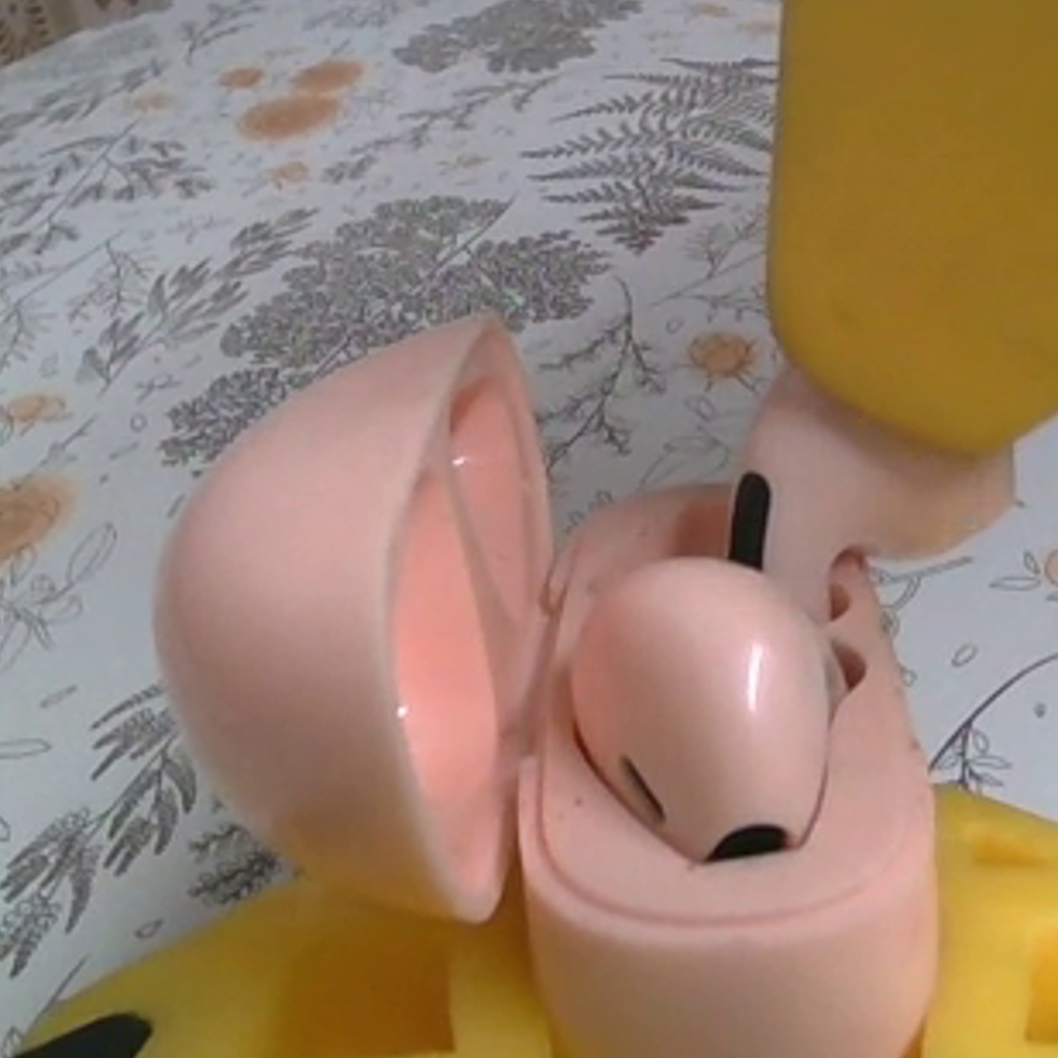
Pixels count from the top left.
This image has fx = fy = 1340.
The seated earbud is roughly 1.3 cm across.
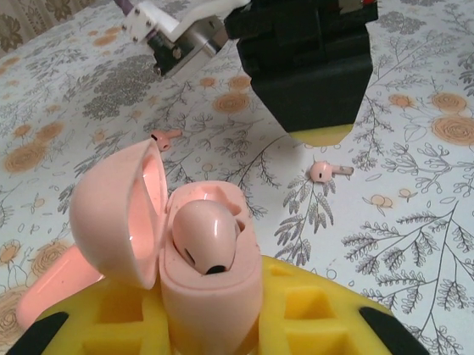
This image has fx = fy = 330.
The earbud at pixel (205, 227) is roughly 1.3 cm across.
